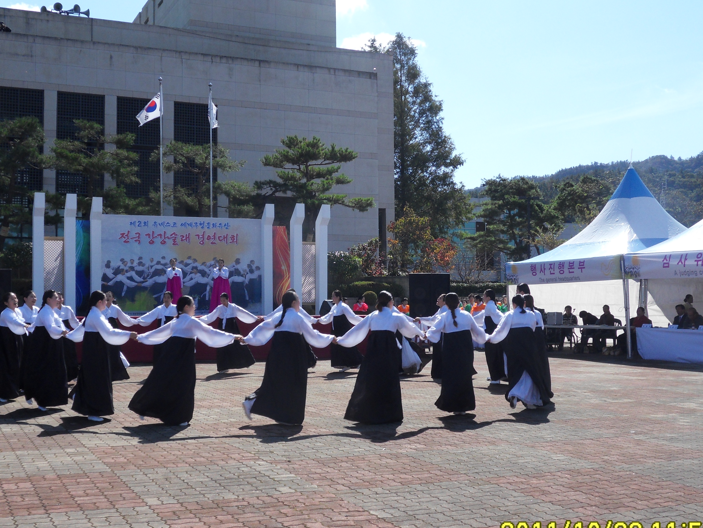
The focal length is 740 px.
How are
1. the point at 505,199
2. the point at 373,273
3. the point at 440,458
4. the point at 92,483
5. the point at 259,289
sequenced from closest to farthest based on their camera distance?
1. the point at 92,483
2. the point at 440,458
3. the point at 259,289
4. the point at 373,273
5. the point at 505,199

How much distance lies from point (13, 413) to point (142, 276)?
12184 mm

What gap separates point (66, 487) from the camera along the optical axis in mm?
6172

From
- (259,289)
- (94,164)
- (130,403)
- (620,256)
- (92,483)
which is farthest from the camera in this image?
(94,164)

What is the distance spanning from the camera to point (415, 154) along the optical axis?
171 feet

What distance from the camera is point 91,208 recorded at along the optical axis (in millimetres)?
21785

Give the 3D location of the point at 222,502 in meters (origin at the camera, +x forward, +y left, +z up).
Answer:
(5.79, 1.02, -1.88)

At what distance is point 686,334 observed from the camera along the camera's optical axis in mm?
18038

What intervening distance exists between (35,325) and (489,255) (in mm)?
45494

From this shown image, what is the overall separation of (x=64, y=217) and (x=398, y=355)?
1603 cm

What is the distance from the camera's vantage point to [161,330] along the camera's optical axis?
9.48 meters

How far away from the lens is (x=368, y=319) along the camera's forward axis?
32.4 ft

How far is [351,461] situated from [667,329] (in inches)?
534

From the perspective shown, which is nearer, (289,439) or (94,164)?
(289,439)

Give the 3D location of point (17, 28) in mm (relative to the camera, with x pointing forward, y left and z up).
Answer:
(38631, 17699, 12429)

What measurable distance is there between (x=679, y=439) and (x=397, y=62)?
47.5 meters

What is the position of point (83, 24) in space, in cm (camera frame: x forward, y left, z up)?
(4032, 1473, 1318)

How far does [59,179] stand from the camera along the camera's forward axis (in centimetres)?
3500

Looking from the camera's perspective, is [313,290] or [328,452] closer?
[328,452]

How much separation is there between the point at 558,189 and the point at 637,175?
134ft

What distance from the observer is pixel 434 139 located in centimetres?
5276

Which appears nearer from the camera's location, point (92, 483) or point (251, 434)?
point (92, 483)

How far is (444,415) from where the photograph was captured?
10303 millimetres
